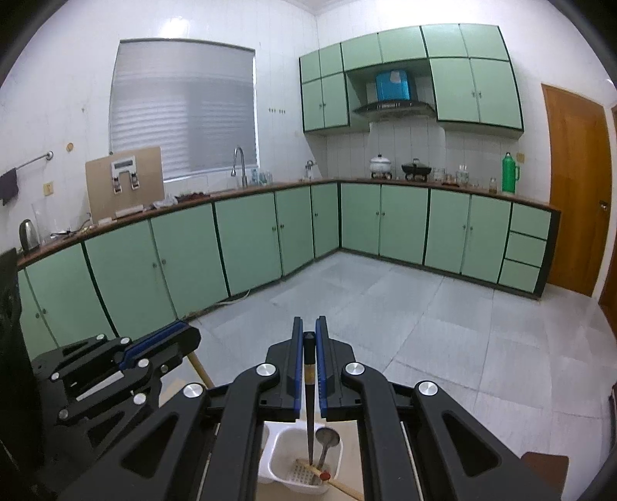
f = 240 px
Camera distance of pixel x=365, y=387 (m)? around 0.069 meters
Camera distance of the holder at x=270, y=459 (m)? around 0.181 meters
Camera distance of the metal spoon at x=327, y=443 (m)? around 0.196 meters
